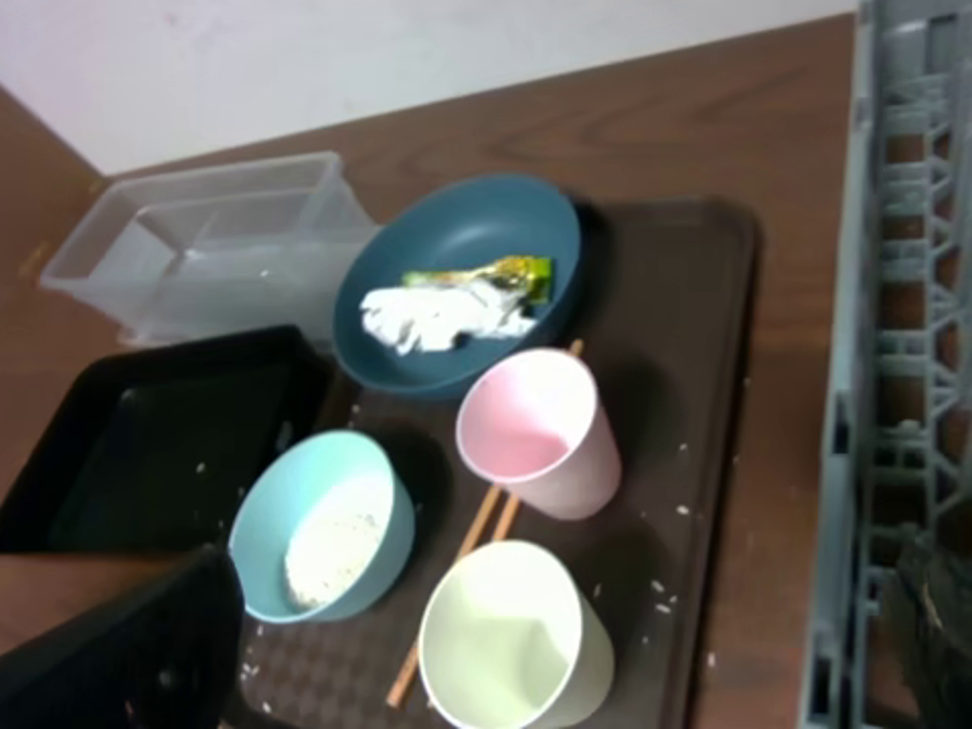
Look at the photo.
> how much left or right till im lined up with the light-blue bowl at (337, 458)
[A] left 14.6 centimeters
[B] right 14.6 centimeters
A
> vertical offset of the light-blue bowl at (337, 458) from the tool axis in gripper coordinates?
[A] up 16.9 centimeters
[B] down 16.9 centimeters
B
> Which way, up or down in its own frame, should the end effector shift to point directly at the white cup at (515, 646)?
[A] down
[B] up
A
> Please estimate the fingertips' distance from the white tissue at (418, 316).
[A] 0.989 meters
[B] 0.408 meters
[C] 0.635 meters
B
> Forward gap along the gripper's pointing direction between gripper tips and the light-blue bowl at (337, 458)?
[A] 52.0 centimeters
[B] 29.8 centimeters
B
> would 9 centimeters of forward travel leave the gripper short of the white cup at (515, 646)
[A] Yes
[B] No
A
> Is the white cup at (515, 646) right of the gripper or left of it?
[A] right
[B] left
B
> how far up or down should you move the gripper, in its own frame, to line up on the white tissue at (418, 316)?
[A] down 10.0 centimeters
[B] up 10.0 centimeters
A
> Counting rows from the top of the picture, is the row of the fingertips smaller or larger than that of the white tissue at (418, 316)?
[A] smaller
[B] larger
B
